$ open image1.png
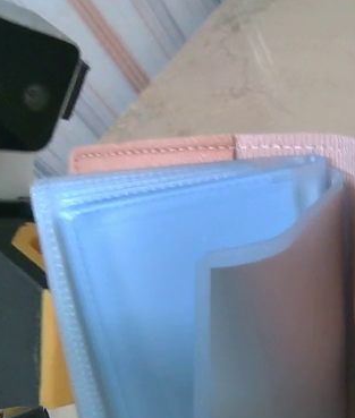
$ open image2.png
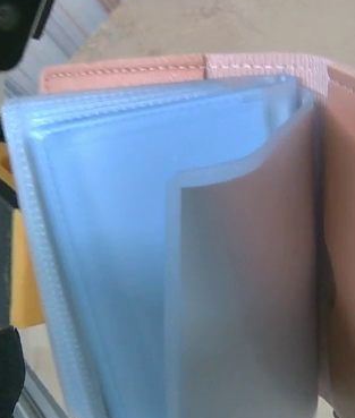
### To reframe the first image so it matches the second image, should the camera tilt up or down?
down

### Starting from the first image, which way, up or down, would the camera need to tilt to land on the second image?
down

